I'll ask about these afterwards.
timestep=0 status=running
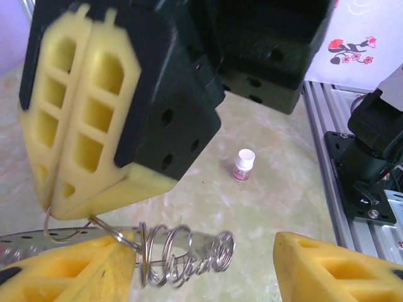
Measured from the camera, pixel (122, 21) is 6 centimetres away.
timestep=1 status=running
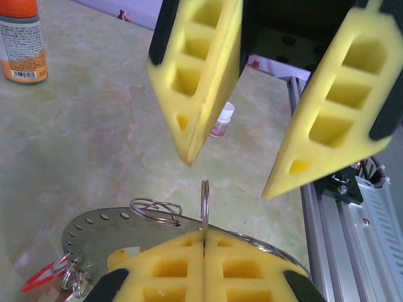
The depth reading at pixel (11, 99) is 32 centimetres.
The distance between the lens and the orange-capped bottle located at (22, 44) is 31 centimetres.
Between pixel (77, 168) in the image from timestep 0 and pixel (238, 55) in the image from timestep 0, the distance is 7 centimetres.
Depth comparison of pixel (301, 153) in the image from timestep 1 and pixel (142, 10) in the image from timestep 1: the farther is pixel (142, 10) in the image from timestep 1.
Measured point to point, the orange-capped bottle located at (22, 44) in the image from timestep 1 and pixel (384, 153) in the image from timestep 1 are 64 centimetres apart.
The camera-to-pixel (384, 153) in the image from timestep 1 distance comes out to 50 centimetres.
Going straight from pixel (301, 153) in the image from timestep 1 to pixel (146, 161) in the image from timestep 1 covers 25 centimetres.
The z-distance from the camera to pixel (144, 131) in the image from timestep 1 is 34 centimetres.
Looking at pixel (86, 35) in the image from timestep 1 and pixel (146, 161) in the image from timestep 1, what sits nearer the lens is pixel (146, 161) in the image from timestep 1.
